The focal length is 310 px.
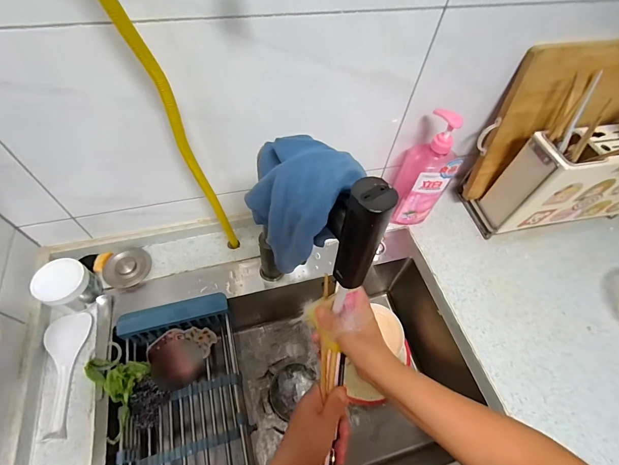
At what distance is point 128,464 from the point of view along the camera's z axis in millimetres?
487

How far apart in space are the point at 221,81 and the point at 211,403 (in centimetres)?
54.9

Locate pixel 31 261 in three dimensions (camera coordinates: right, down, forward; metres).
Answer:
(-0.494, 0.051, 0.555)

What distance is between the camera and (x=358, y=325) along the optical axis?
1.302ft

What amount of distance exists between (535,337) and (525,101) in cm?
44.7

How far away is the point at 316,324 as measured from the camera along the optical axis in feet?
1.399

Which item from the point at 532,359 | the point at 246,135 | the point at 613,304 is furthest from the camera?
the point at 613,304

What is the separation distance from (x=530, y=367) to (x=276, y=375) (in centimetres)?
49.2

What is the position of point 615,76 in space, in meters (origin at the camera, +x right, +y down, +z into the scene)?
(0.587, -0.300, 0.599)

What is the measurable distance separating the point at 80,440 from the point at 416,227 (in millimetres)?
726

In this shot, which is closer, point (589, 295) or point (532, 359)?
point (532, 359)

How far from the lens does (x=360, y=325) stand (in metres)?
0.397

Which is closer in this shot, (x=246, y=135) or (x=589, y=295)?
(x=246, y=135)

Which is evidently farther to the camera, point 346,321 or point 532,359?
point 532,359

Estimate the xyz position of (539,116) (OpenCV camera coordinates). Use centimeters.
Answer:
(44.7, -22.6, 60.8)

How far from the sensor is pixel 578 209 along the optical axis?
67.5cm

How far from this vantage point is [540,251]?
71.6 centimetres

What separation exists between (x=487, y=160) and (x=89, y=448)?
865mm

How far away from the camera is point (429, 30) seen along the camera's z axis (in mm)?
443

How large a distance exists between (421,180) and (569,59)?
12.07 inches

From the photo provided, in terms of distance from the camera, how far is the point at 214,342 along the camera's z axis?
0.615 meters

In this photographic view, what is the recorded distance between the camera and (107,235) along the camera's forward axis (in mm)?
615

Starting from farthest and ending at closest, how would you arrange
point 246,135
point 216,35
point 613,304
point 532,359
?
point 613,304 → point 532,359 → point 246,135 → point 216,35
